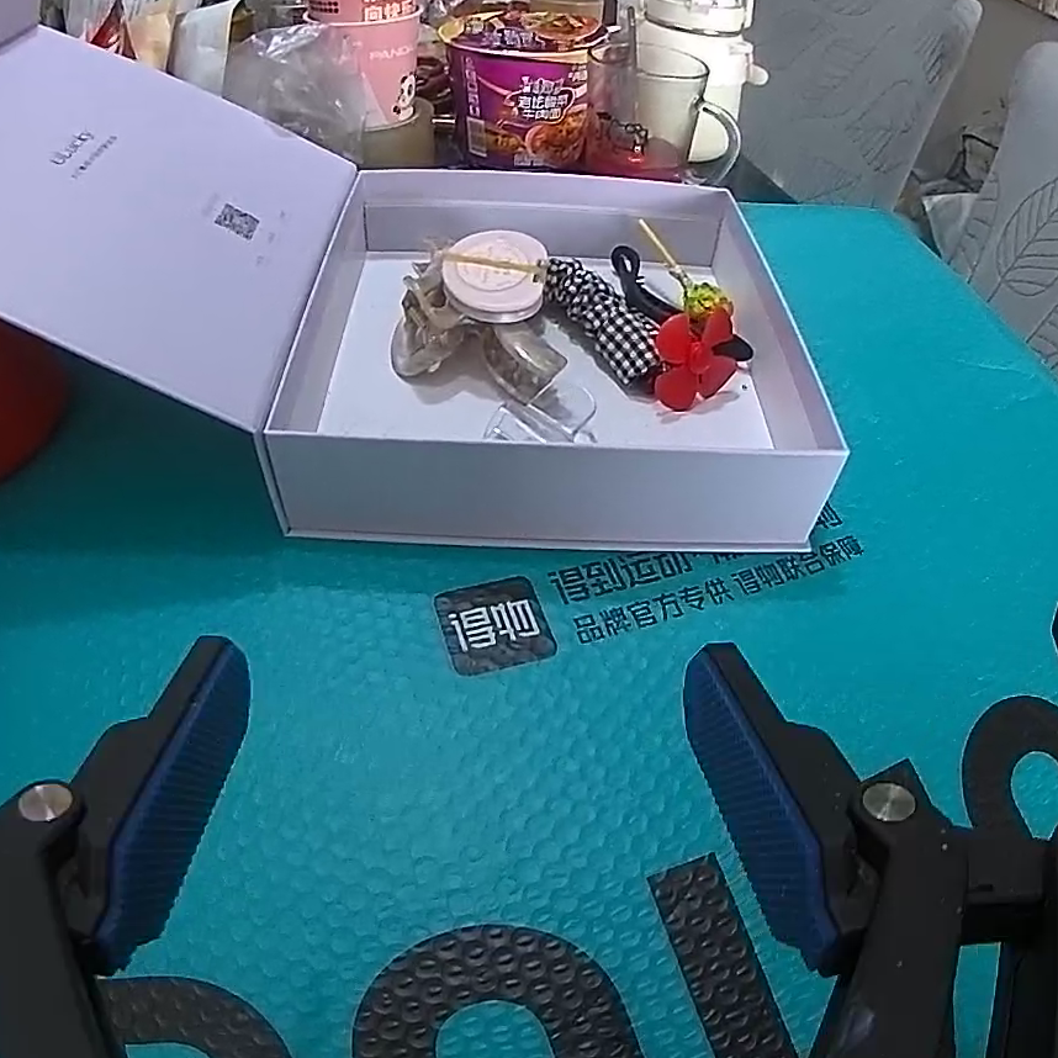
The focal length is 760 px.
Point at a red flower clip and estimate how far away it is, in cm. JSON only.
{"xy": [698, 374], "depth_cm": 34.2}
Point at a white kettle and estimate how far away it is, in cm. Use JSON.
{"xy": [698, 11], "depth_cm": 48.2}
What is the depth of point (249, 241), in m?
0.32
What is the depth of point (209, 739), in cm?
9.6
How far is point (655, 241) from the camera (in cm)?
40.0
